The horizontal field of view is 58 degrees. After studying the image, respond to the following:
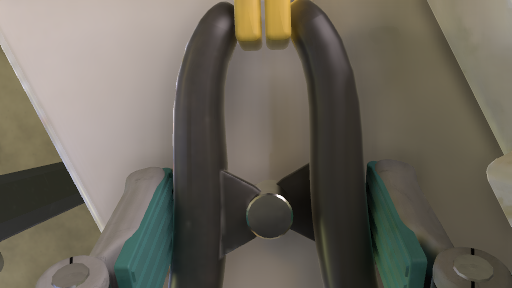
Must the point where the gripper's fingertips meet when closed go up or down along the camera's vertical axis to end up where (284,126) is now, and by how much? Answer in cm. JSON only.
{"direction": "up", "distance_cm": 2.8}

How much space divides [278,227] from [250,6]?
60 mm

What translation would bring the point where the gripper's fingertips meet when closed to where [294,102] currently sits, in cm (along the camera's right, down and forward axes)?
(1.0, -3.7, 3.2)

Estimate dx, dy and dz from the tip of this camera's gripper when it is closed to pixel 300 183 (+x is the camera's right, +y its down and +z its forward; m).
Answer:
(0.010, -0.010, 0.007)

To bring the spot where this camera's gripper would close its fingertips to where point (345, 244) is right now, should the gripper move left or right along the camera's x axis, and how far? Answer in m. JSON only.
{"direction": "right", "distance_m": 0.021}

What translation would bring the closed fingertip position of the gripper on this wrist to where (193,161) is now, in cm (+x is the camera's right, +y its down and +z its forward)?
(-2.1, -1.7, -0.7)

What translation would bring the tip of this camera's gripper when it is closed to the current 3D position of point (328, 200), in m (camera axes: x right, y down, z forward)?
(0.016, -0.006, -0.007)

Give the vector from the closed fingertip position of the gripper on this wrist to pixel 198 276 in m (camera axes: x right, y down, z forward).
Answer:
(-0.020, 0.015, -0.005)

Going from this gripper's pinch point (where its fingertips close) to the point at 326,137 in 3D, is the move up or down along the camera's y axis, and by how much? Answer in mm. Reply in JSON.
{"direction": "up", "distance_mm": 24}

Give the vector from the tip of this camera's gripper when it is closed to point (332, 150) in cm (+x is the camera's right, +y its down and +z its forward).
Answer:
(1.7, -2.0, -0.9)

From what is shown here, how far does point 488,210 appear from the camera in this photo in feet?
0.54

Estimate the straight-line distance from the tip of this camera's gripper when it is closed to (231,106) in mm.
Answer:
50

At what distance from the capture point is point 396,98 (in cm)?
16.5

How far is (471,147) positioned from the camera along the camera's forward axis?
165mm

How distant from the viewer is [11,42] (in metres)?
0.17

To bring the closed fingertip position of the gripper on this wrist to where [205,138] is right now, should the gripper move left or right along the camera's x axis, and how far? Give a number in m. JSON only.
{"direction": "left", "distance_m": 0.018}

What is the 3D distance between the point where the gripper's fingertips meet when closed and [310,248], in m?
0.04

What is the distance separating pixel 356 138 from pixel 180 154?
49 mm

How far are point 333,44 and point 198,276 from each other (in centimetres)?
7.4

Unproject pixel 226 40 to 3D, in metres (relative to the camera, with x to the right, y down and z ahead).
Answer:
(-0.008, -0.028, 0.126)
